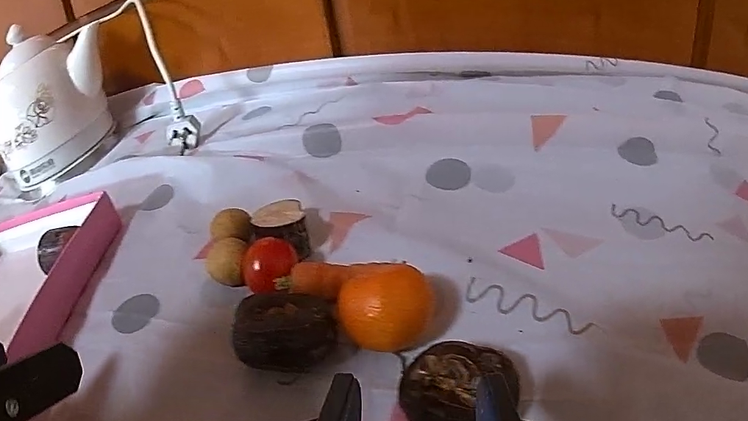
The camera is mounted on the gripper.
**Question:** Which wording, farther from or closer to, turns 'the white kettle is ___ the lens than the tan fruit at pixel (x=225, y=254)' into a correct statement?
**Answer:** farther from

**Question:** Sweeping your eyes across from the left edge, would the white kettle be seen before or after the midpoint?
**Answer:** before

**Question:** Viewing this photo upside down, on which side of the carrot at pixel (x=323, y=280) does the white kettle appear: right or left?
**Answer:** right

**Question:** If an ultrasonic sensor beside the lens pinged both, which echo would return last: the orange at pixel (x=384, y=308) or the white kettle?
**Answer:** the white kettle

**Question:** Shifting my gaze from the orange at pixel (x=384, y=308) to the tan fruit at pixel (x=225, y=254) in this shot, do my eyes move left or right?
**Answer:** left

